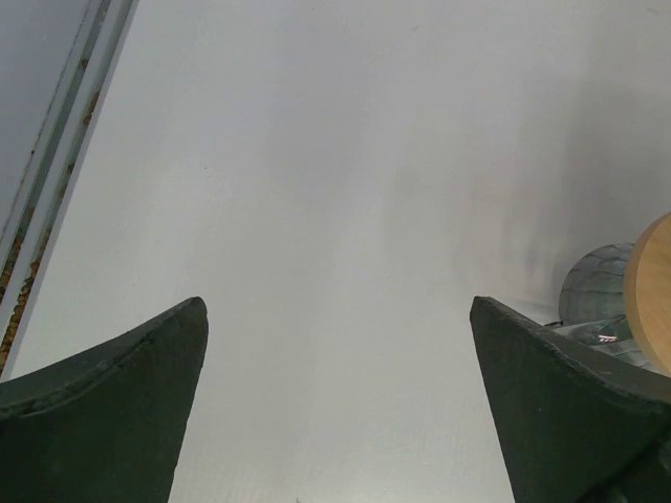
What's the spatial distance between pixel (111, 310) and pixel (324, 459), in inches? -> about 7.8 inches
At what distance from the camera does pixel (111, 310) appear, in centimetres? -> about 34.9 centimetres
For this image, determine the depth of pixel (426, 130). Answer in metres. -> about 0.380 metres
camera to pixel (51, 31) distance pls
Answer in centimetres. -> about 39.7 centimetres
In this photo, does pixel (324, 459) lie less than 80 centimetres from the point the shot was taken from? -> yes
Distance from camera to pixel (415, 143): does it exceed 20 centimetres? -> yes
